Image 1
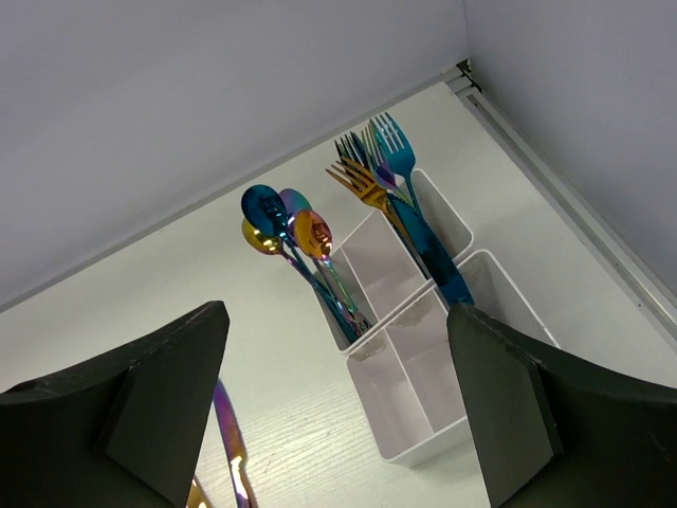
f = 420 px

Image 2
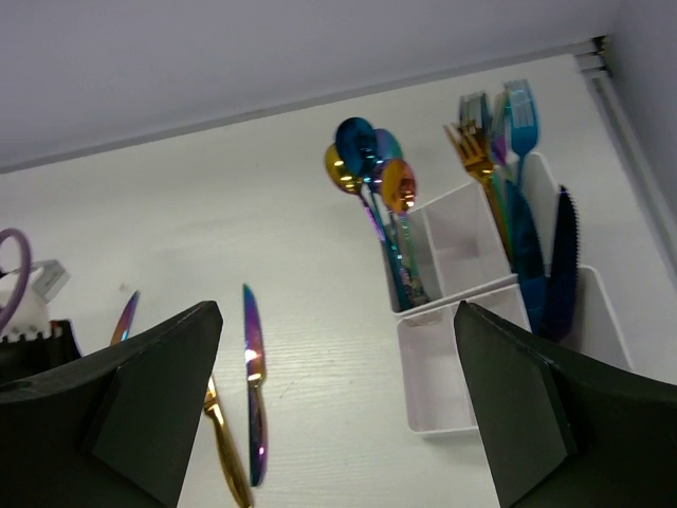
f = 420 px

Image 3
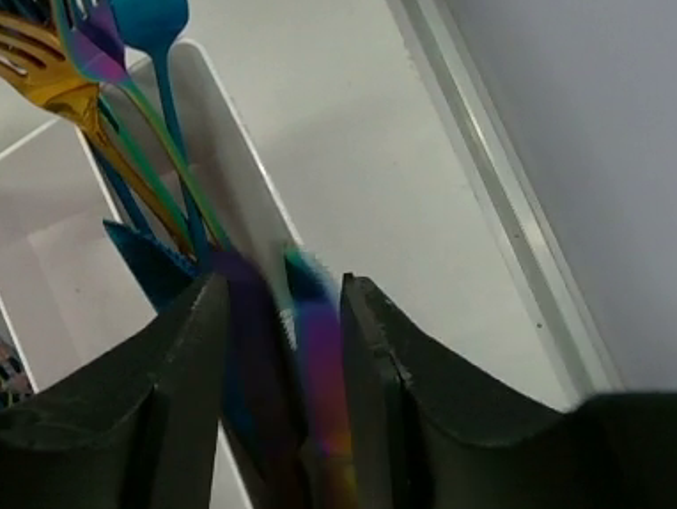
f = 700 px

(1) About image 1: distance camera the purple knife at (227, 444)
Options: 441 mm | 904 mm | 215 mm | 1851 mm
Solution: 441 mm
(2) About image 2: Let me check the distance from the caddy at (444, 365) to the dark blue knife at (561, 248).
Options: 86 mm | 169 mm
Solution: 169 mm
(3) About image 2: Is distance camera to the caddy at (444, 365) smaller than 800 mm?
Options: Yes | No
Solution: Yes
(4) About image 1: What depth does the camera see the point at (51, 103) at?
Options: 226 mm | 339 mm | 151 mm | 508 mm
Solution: 508 mm
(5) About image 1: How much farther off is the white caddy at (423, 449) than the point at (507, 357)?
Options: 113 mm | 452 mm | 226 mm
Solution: 226 mm
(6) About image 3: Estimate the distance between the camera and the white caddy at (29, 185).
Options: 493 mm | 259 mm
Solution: 259 mm
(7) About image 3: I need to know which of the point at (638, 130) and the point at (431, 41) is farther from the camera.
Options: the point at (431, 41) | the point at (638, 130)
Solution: the point at (431, 41)
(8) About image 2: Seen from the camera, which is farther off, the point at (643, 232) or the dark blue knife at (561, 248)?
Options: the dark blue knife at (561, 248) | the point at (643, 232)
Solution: the point at (643, 232)
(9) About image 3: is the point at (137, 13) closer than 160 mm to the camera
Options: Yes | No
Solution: No
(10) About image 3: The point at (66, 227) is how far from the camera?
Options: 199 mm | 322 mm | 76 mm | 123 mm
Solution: 322 mm
